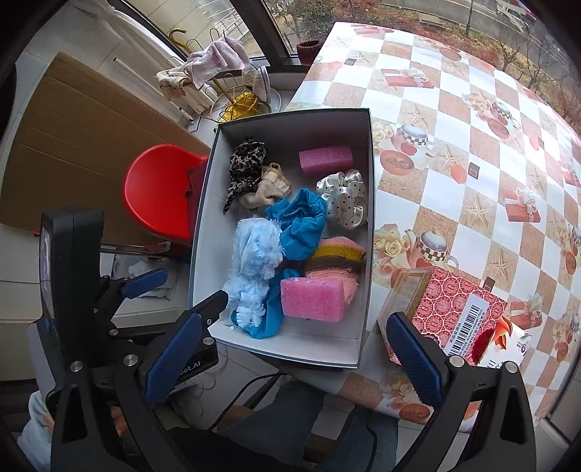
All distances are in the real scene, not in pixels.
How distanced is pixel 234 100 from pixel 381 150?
940mm

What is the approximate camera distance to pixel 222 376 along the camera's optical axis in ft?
3.113

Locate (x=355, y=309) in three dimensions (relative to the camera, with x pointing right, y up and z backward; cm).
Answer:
(8.4, -8.3, -28.6)

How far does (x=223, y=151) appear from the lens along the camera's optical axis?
0.289 m

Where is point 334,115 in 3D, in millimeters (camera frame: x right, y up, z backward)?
(51, 161, -234)

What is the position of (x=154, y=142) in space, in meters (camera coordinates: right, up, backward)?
(-0.540, 0.416, -0.684)

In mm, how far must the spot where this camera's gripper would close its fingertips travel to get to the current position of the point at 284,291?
118

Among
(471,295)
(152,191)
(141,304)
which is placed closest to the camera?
(471,295)

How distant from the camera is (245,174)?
0.291m

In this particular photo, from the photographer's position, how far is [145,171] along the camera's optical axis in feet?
1.813

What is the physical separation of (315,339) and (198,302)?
0.539ft

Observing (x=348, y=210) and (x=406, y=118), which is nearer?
(x=348, y=210)

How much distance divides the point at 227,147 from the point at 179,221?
0.438 m

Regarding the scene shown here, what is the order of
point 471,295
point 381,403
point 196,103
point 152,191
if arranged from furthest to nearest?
1. point 196,103
2. point 152,191
3. point 381,403
4. point 471,295

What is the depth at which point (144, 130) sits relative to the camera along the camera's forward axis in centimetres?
61.2

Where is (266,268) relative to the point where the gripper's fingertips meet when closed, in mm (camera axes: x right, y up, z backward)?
(-30, 14, -119)

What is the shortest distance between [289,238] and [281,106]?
1.033 metres

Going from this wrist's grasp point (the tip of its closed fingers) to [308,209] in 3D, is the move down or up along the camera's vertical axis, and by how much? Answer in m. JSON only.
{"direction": "up", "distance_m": 0.082}

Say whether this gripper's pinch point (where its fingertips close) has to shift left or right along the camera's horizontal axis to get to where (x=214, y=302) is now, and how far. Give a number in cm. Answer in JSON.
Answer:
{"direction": "left", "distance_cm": 6.4}

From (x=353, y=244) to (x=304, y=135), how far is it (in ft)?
0.548

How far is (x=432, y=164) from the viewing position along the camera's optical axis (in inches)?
10.77

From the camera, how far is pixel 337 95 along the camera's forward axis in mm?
327

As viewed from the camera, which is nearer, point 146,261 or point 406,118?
point 406,118

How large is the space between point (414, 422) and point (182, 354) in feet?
1.172

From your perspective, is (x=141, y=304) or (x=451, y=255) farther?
(x=141, y=304)

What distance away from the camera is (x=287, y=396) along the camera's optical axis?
1.447 feet

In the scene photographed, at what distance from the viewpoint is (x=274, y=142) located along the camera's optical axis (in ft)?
1.027
